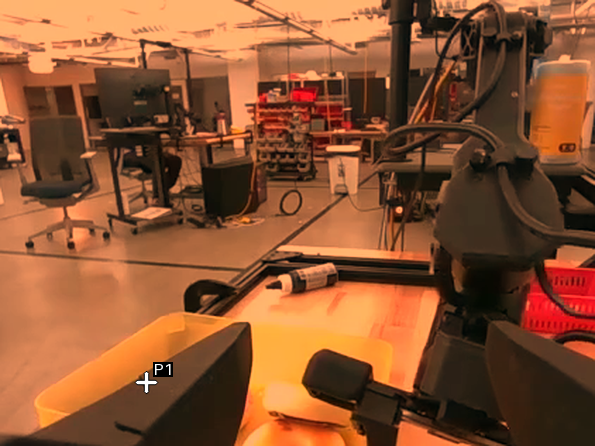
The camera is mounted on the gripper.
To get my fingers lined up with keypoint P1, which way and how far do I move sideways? Left: 1.6 in
